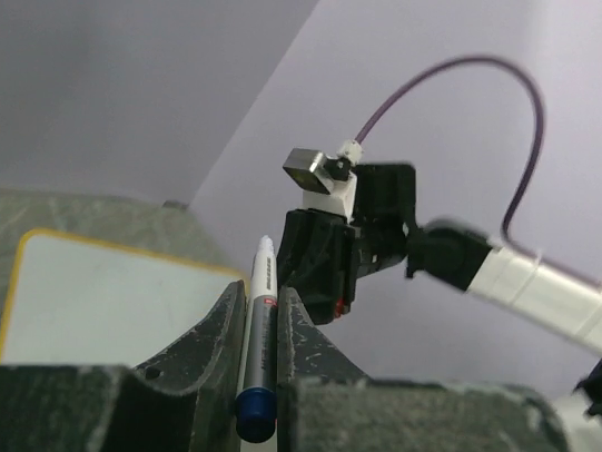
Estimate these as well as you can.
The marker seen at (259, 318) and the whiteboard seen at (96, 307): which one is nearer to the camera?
the marker
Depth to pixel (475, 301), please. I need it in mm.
783 millimetres
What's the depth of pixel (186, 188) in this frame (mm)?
1046 millimetres
